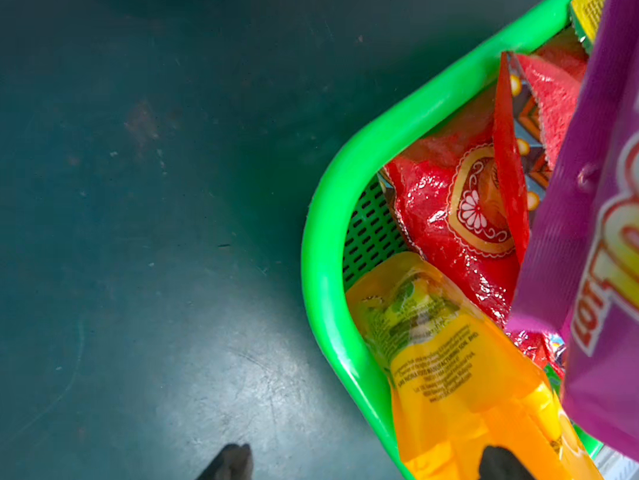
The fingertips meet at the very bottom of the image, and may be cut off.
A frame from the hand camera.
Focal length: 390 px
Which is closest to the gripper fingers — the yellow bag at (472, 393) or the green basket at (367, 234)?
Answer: the yellow bag
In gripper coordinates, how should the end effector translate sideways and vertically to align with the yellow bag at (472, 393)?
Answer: right by 4.0 cm, down by 2.5 cm
